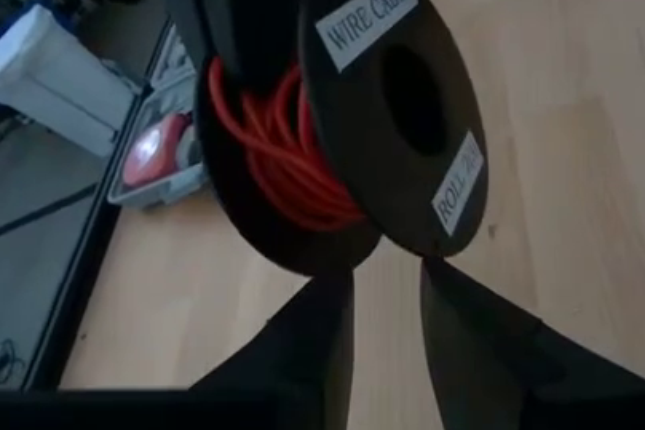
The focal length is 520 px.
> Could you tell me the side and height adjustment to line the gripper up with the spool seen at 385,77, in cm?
left: 0.2, then up: 4.1
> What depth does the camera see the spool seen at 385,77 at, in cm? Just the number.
10.9
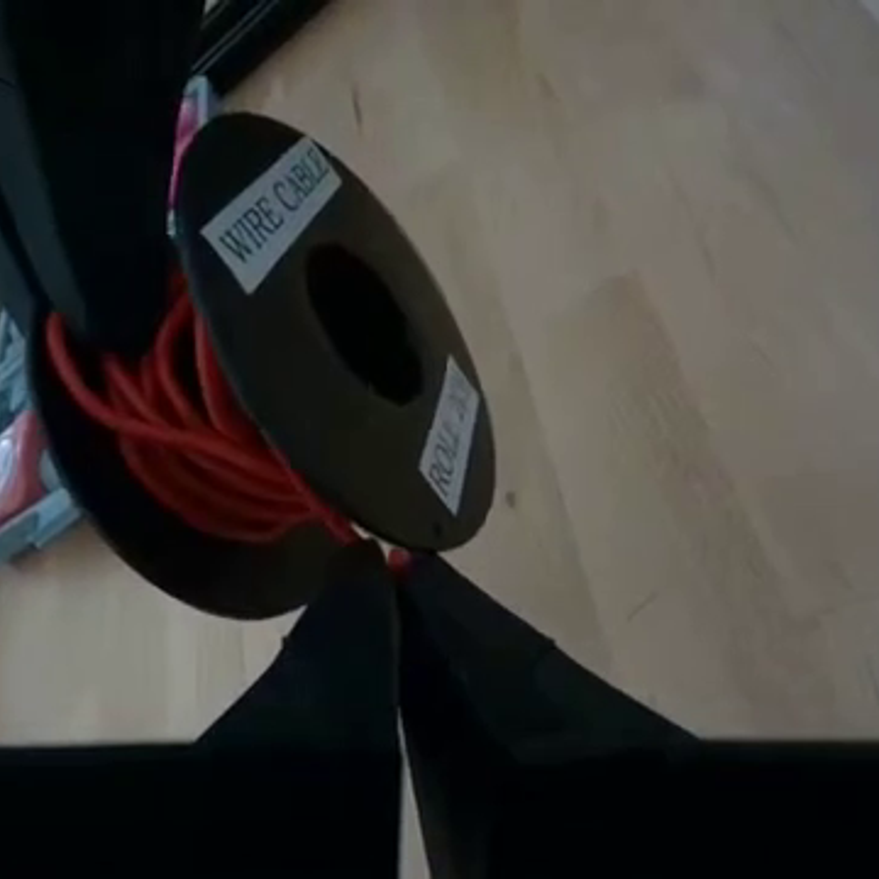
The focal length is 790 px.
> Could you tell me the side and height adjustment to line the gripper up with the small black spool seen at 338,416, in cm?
left: 1.0, then up: 2.4
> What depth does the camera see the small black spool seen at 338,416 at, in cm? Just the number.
10.2
